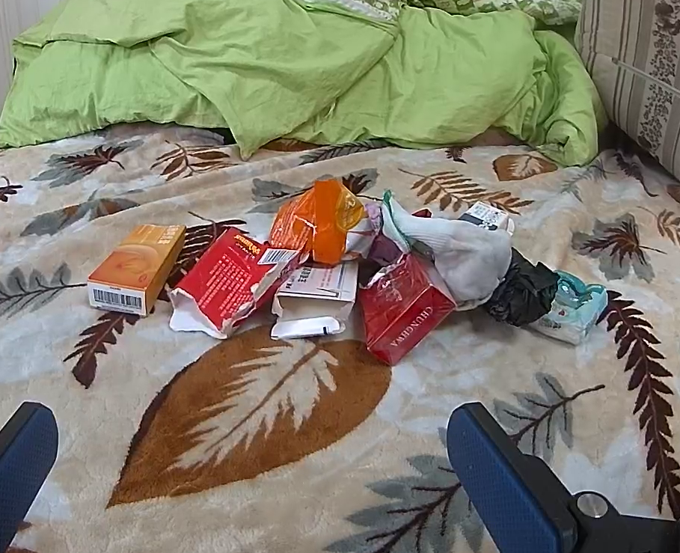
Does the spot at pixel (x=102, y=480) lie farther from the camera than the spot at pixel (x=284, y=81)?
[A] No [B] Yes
A
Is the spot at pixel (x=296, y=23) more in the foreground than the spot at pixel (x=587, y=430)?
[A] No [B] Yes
A
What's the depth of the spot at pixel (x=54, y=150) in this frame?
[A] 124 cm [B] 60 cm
B
